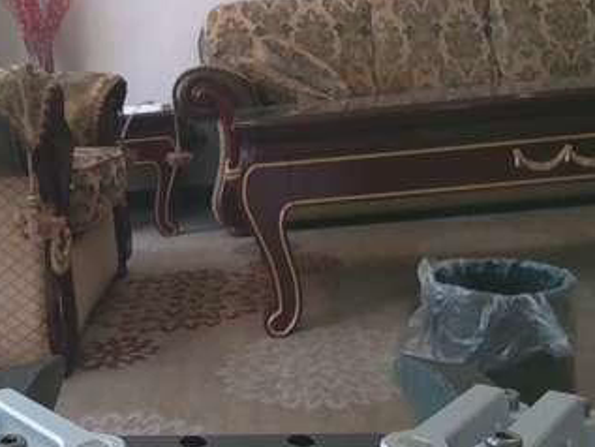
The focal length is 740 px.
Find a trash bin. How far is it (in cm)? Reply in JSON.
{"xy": [492, 322], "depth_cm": 103.3}
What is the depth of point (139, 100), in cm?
366.6
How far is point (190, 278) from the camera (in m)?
2.300
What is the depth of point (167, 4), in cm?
361.0
